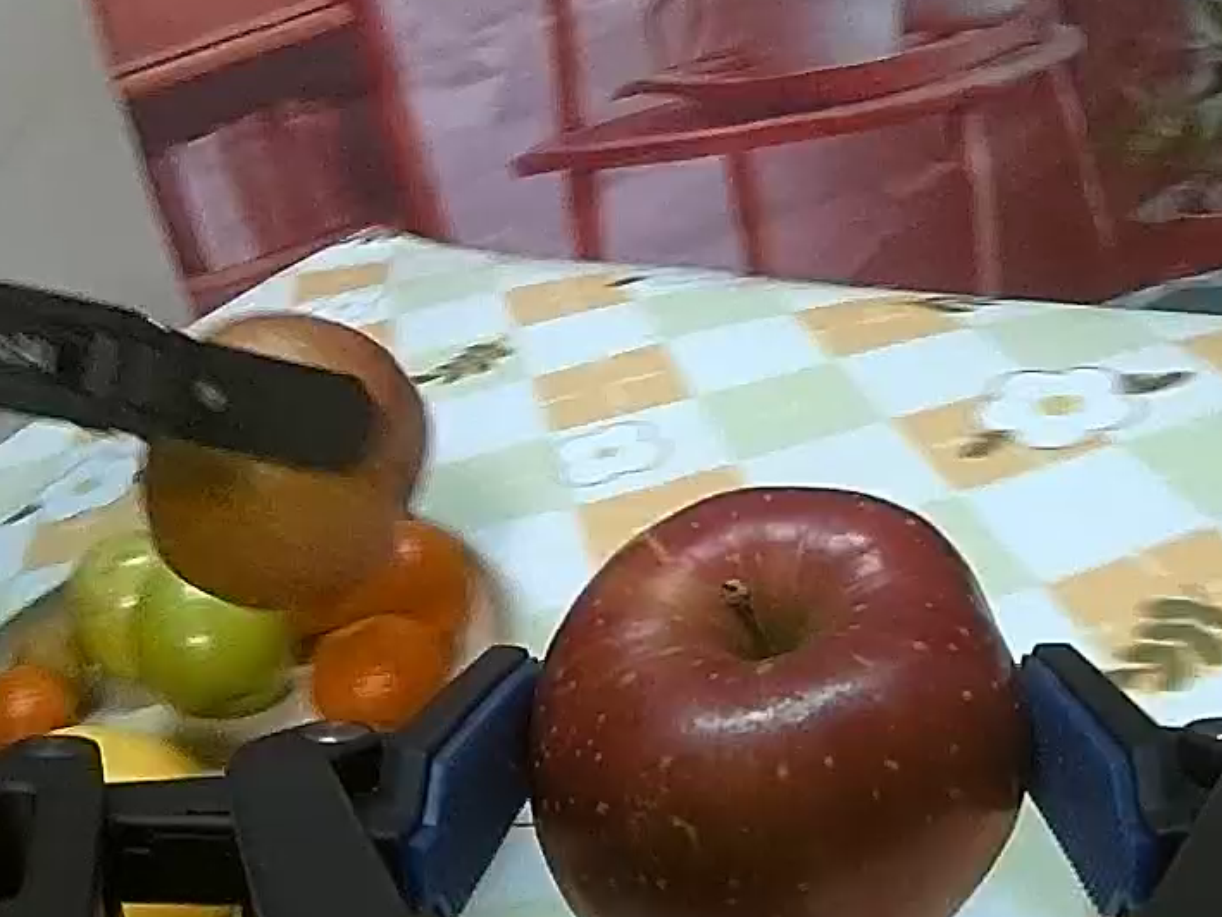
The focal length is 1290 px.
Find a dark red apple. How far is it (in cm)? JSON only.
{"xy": [778, 752], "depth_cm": 11.1}
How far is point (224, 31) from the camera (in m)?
0.833
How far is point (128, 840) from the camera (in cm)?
8.0
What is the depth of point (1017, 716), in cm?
12.5
